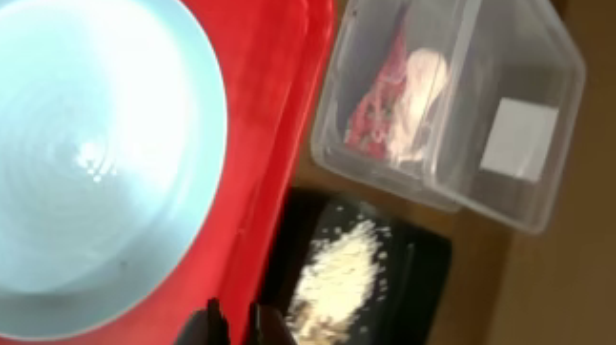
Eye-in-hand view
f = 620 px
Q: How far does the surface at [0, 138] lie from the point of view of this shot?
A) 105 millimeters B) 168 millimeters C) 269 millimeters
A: C) 269 millimeters
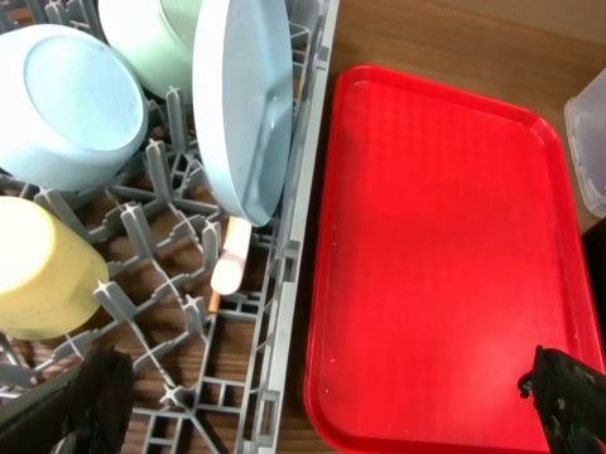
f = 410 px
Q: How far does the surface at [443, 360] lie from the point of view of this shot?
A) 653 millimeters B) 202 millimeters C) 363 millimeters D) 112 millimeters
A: C) 363 millimeters
